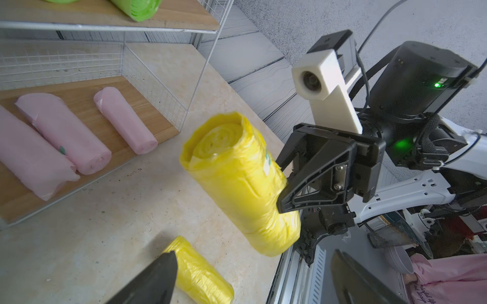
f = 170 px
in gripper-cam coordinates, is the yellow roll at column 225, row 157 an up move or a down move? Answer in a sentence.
I'd say up.
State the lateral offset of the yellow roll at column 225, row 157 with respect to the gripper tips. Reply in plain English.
Roughly 1.4 centimeters left for the yellow roll at column 225, row 157.
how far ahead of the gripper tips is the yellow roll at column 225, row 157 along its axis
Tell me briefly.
2.5 centimeters or so.
